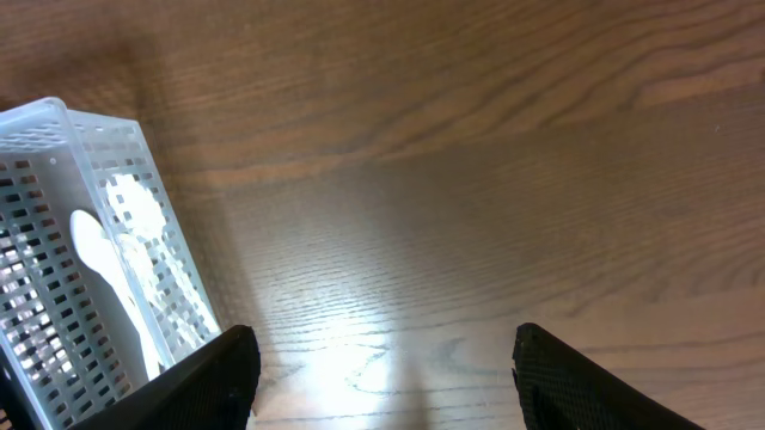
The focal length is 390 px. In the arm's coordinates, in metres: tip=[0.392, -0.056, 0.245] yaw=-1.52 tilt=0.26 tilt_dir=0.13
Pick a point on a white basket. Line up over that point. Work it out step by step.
White basket: pixel (75, 155)
Going straight down, the gripper lands at: (387, 204)
Gap right in the image ≈ -0.210 m
Gap up in the image ≈ 0.045 m
Image right, in the arm's axes = (cos(yaw), sin(yaw)) = (cos(-1.52), sin(-1.52)) = (0.051, -0.999)
Image up, in the arm's axes = (-sin(yaw), cos(yaw)) = (0.999, 0.051)
Move = gap right × image right + gap up × image up = -0.210 × (0.051, -0.999) + 0.045 × (0.999, 0.051) = (0.034, 0.212) m
Goal = tip + move = (0.392, -0.056) + (0.034, 0.212) = (0.426, 0.156) m
Length of the move = √(0.034² + 0.212²) = 0.215 m
Lined up before the move (within 0.02 m)? 0.215 ≥ 0.02, so no
